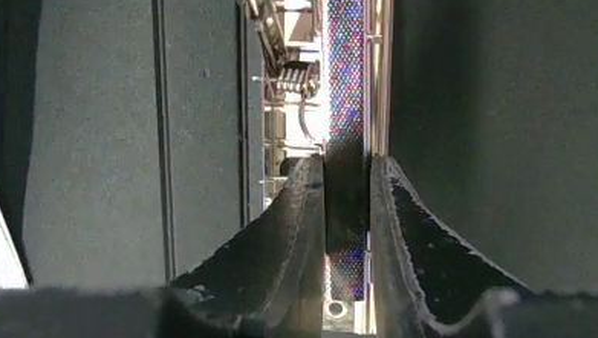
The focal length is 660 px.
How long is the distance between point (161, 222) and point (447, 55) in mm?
87

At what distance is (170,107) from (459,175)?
0.075m

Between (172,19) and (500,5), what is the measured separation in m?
0.079

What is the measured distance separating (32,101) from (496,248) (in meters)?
0.125

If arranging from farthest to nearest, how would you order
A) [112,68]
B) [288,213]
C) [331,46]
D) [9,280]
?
[9,280], [112,68], [331,46], [288,213]

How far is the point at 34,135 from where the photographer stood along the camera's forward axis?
0.586 ft

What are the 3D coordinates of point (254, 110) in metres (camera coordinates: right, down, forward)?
(-0.011, -0.015, 0.166)

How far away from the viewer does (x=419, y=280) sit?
0.262 feet

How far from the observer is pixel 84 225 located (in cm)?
18.5

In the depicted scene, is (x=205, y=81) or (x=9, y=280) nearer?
(x=205, y=81)

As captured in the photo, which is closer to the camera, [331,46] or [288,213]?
[288,213]

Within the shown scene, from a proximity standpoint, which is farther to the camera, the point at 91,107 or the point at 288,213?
the point at 91,107

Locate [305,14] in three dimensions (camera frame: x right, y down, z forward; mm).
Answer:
(2, -35, 148)

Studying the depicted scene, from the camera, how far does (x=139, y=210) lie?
181 millimetres

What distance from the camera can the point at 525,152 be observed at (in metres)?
0.159

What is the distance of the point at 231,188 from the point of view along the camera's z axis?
17.5 centimetres

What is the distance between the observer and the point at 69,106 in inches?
6.85

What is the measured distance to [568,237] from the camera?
0.164 m

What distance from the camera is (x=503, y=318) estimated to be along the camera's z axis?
0.033 metres

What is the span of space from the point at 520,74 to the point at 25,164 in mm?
130

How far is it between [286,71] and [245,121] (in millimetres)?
22

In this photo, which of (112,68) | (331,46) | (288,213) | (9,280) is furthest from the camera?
(9,280)

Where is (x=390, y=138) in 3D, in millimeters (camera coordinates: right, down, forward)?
(23, -8, 162)
